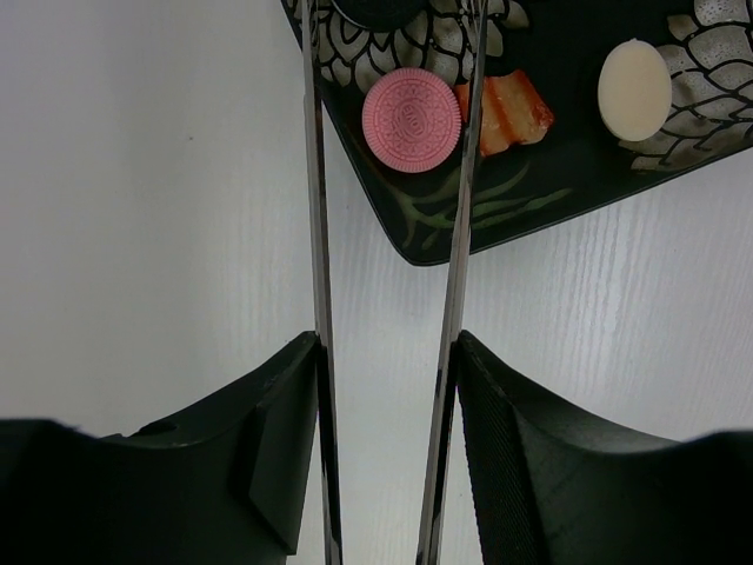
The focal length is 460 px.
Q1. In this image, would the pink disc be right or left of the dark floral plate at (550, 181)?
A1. left

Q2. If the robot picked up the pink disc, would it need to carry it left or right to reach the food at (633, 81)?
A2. right

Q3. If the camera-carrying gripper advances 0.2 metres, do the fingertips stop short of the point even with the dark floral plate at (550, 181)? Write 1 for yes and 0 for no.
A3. 0

